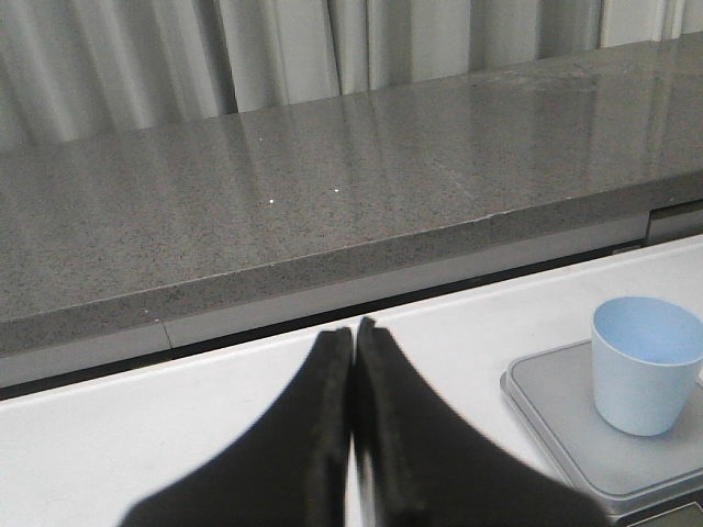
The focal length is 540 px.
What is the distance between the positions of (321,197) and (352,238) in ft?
0.41

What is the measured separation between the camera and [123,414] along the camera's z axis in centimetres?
53.2

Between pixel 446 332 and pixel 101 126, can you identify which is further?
pixel 101 126

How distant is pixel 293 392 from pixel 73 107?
1.14 m

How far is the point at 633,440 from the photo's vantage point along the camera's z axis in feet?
1.32

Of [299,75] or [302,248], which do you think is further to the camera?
[299,75]

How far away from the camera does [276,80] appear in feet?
3.70

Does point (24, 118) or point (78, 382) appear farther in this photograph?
point (24, 118)

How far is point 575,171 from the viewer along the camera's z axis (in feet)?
2.20

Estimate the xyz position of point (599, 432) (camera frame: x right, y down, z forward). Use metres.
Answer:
(0.187, 0.146, 0.412)

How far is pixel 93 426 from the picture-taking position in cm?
52.2

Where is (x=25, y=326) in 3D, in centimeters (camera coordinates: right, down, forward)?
(-32.2, 8.6, 53.6)

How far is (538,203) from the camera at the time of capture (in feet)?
2.00

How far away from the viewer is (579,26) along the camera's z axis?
3.993 ft

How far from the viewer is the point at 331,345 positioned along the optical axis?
4.38 inches

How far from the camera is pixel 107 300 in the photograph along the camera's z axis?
0.54 m

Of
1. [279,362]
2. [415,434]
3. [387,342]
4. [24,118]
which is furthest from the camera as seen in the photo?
[24,118]

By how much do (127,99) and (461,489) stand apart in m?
1.15

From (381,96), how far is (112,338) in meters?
0.73

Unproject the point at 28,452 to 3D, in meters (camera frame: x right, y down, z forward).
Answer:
(-0.301, 0.198, 0.503)

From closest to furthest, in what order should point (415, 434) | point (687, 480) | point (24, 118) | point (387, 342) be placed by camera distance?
point (415, 434) < point (387, 342) < point (687, 480) < point (24, 118)

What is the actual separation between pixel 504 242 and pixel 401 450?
1.891 ft

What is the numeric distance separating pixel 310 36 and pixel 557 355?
2.710ft
